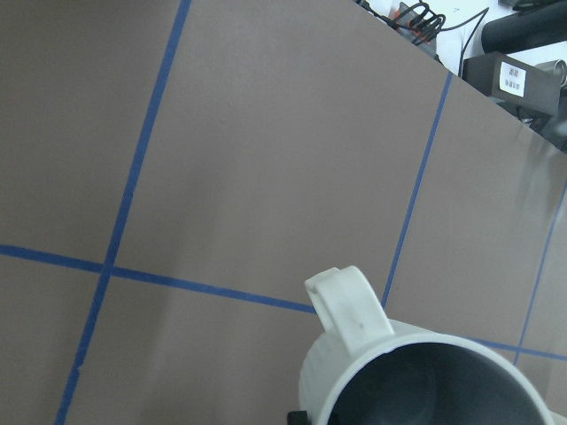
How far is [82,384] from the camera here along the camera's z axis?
1.382ft

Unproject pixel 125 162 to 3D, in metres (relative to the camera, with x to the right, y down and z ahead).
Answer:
(-0.162, -0.053, 0.420)

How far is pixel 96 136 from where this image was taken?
0.404 meters

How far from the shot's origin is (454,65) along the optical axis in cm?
78.4

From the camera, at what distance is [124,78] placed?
1.350 feet

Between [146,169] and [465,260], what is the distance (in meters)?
0.548

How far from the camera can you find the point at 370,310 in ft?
0.533

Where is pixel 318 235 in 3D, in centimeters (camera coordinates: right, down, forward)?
(4.6, 2.8, 54.9)

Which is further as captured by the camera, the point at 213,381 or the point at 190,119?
the point at 213,381

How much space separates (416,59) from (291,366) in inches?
18.48

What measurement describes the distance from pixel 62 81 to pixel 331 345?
36.0cm

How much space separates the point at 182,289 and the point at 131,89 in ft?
0.719

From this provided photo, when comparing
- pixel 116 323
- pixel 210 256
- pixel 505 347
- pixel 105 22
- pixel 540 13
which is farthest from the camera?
pixel 505 347

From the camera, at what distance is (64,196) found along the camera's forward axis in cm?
39.6

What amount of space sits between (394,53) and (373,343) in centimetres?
51.9

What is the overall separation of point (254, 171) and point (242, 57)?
0.130m

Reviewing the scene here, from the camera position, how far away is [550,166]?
0.808 meters

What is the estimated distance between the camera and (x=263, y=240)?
0.508m

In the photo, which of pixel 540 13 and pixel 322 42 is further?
pixel 540 13

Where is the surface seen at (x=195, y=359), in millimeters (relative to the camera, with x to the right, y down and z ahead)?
(-103, 169, 480)

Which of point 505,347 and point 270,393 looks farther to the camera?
point 505,347

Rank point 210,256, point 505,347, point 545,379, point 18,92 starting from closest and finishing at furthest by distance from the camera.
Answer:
point 18,92
point 210,256
point 505,347
point 545,379

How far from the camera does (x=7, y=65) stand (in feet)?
1.190
